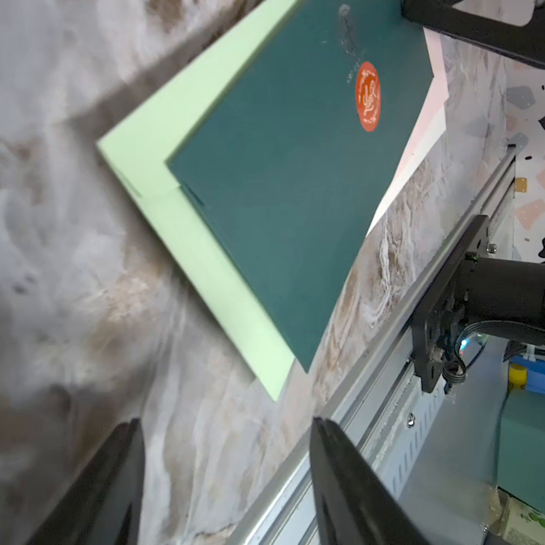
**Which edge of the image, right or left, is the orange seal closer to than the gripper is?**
right

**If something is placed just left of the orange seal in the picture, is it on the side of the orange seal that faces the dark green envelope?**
yes

